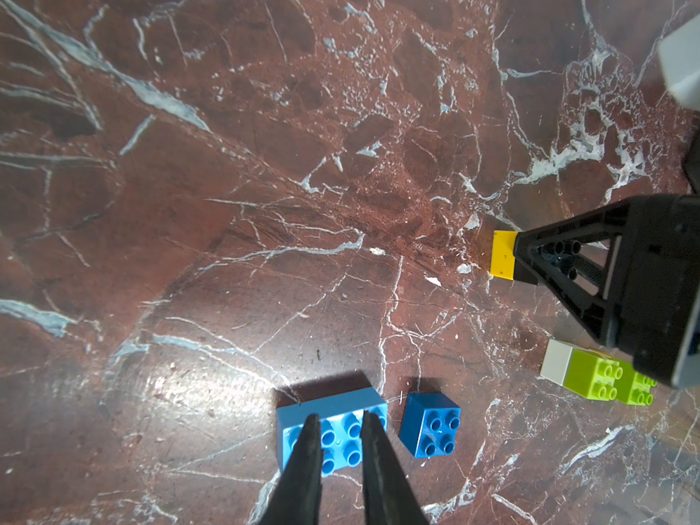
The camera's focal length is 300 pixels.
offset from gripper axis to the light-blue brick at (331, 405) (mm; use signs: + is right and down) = (-5, 65)
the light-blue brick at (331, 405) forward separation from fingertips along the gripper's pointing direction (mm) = 58
